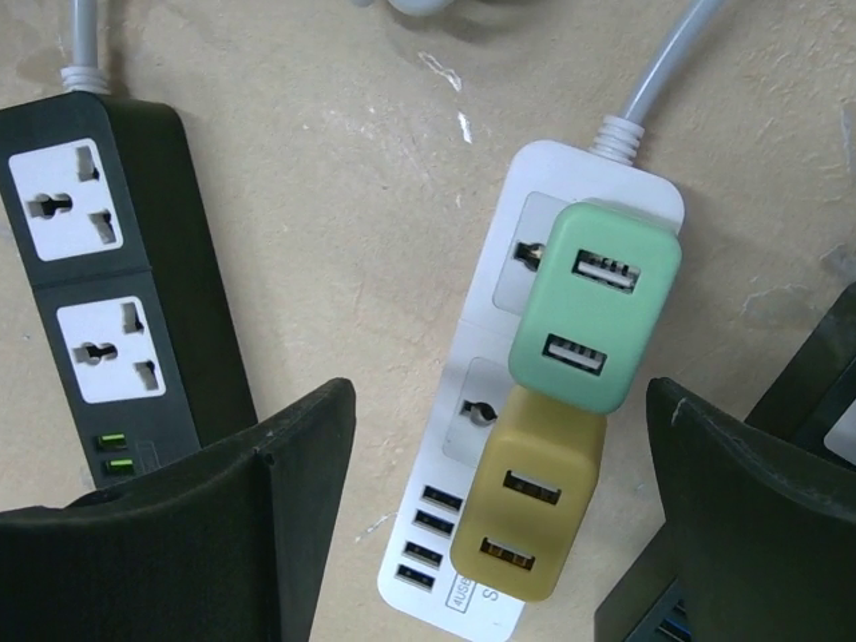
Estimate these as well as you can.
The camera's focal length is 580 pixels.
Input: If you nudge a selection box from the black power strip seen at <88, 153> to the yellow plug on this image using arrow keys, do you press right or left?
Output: right
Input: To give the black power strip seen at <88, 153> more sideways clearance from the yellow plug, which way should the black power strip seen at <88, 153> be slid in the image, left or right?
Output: left
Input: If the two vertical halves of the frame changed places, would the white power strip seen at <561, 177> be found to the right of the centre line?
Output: no
